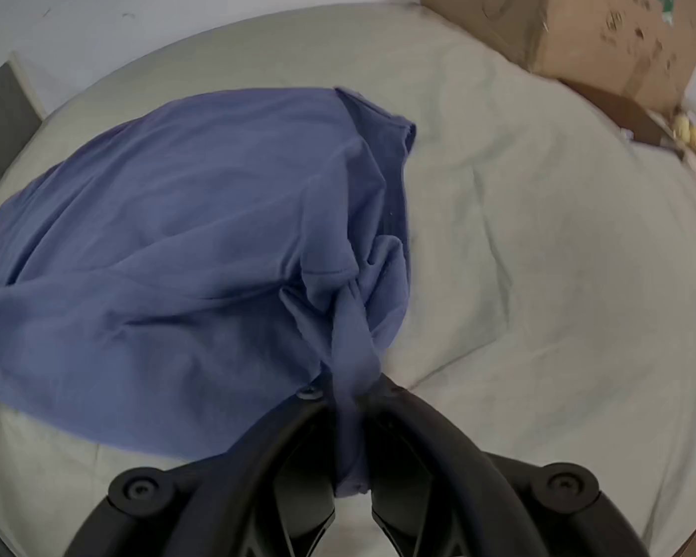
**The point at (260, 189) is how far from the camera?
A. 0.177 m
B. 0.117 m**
A.

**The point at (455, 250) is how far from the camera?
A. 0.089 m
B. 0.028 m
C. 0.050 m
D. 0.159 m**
D.

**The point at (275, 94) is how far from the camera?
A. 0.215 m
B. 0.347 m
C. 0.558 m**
A.

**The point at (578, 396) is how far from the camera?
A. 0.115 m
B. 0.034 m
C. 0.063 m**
A.

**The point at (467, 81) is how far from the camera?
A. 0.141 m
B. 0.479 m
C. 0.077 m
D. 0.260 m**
D.

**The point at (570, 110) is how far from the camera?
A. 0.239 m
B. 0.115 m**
A.

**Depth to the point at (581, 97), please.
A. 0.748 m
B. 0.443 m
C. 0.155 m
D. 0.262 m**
D.

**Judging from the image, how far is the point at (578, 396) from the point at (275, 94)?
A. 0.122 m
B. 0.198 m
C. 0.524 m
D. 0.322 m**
D.

